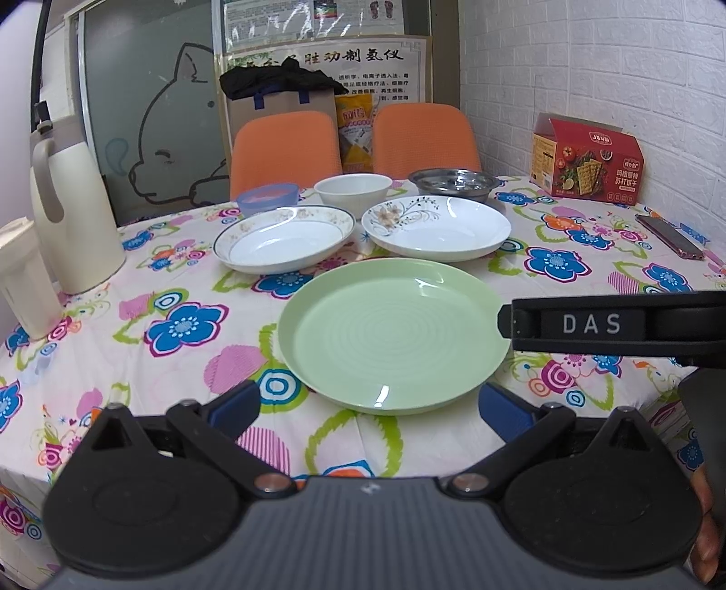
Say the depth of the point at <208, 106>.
1.231 m.

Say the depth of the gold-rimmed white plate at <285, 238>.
0.434 m.

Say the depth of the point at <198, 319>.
0.299 m.

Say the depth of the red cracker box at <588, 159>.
0.519 m.

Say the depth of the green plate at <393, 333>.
0.272 m.

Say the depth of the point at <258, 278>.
0.356 m.

